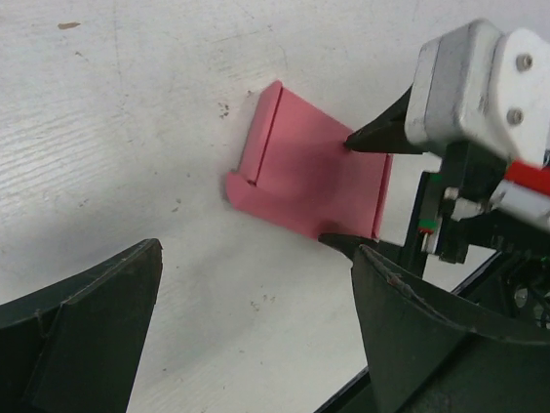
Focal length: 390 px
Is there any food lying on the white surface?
No, there is no food on the white surface.
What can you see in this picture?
I can see a scuffed white surface, a pinkish-red box-like object with raised edges, a black, white and silver robot gripper, and two dark gripper fingers at the bottom edge.
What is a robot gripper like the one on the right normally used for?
It is normally used for grasping, holding and moving objects.
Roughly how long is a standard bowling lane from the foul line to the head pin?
About 18 metres (60 feet).
need distance point (386, 283) to the box at (304, 169)
[millimeters]
197
